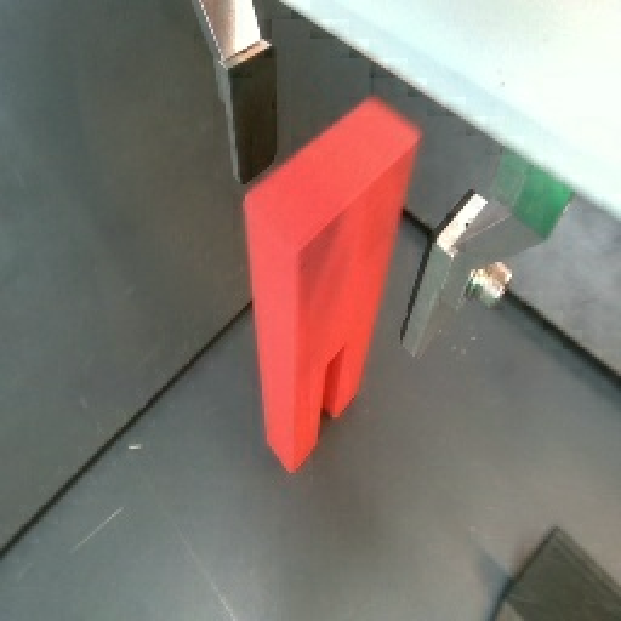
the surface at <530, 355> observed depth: 0.276 m
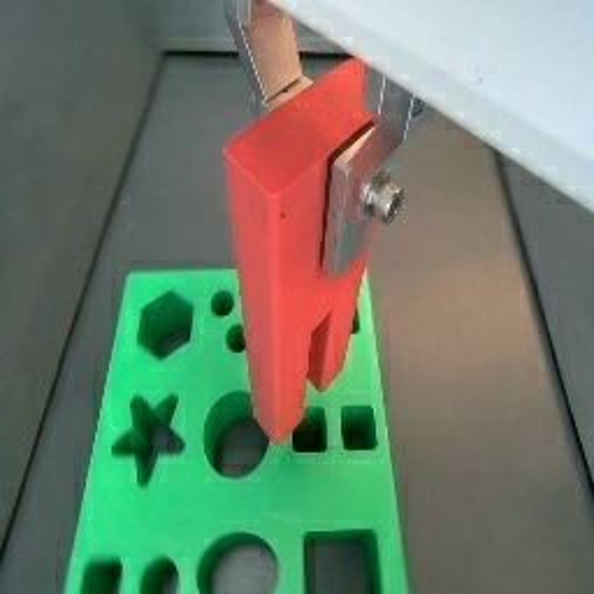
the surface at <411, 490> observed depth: 0.314 m
